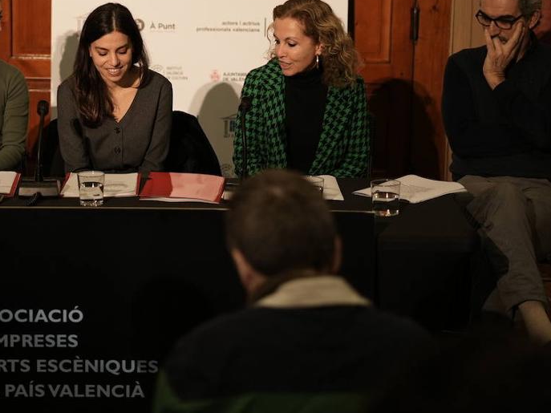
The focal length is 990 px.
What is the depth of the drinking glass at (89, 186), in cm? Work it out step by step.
Edge pixels: (90, 171), (90, 206)
Actual size: about 9.8 cm
Size in the image = 206 - 171 = 35 px
Distance = focal length * actual size / size in the image = 990 * 9.8 / 35 = 277.2 cm
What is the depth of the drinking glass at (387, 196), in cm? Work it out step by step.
Edge pixels: (386, 179), (386, 217)
Actual size: about 11.0 cm
Size in the image = 217 - 179 = 38 px
Distance = focal length * actual size / size in the image = 990 * 11.0 / 38 = 286.6 cm
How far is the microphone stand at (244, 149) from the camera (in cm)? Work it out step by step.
Edge pixels: (244, 97), (244, 177)
Actual size: about 25.9 cm
Size in the image = 177 - 97 = 80 px
Distance = focal length * actual size / size in the image = 990 * 25.9 / 80 = 320.5 cm
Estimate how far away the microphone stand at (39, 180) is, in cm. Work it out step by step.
Edge pixels: (49, 105), (27, 201)
Actual size: about 28.5 cm
Size in the image = sqrt((49 - 27)^2 + (201 - 105)^2) = 98 px
Distance = focal length * actual size / size in the image = 990 * 28.5 / 98 = 287.9 cm
